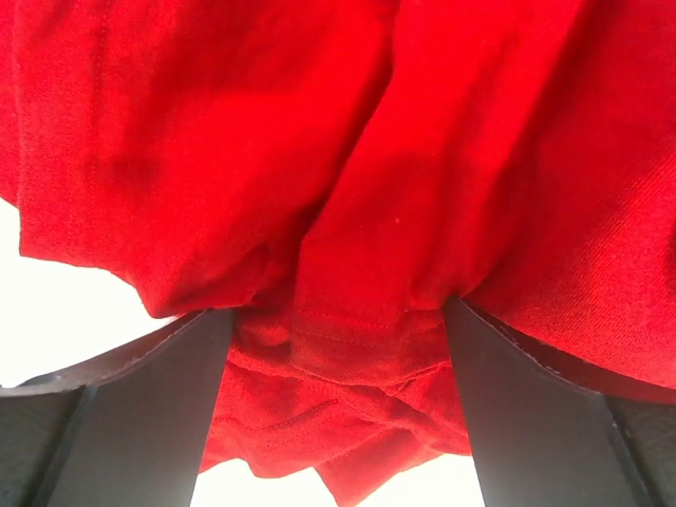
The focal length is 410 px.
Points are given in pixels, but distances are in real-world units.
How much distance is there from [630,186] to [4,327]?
8.34 inches

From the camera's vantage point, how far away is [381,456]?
0.573 ft

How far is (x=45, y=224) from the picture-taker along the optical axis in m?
0.125

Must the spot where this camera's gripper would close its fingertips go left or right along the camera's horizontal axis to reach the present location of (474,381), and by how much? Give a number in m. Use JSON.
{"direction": "right", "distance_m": 0.040}

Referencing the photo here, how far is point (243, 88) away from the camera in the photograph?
4.29 inches

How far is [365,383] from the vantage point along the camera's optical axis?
5.45 inches

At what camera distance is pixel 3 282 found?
0.149 m

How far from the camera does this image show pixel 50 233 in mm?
126

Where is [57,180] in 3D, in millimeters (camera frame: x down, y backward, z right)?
(-23, -120, -83)

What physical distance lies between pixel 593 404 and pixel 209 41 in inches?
4.50

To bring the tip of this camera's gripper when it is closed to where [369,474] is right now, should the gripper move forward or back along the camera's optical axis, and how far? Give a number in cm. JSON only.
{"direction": "forward", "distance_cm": 2.6}

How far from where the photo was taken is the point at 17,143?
124mm

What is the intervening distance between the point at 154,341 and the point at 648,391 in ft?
0.332

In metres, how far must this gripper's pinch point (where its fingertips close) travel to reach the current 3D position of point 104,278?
0.086

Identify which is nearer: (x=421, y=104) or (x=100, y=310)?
(x=421, y=104)

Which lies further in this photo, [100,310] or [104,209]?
[100,310]

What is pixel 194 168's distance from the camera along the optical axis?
4.52 inches

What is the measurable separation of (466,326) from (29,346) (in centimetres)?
16.3

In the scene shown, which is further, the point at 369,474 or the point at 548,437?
the point at 369,474

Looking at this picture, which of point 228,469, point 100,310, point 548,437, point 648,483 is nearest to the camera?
point 648,483

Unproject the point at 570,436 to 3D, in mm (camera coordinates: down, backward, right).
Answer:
(30, -68, 39)

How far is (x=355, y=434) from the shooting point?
0.534ft

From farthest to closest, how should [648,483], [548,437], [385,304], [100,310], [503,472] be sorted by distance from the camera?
[100,310] → [385,304] → [503,472] → [548,437] → [648,483]

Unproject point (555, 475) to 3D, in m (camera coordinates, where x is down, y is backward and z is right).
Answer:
(0.039, -0.074, 0.039)

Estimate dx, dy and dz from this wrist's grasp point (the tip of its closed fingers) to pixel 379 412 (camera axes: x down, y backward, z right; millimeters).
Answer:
(40, -5, 17)

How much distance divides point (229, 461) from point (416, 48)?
0.594 feet

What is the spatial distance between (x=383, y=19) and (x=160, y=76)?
61 millimetres
